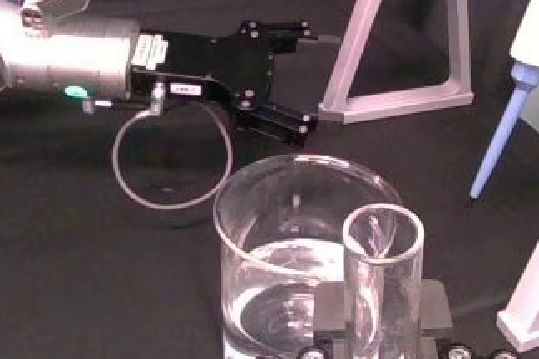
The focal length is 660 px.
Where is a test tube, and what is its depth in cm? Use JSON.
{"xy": [381, 233], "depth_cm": 13.9}
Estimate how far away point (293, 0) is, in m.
0.91
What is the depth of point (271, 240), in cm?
38.0
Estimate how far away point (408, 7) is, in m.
1.03
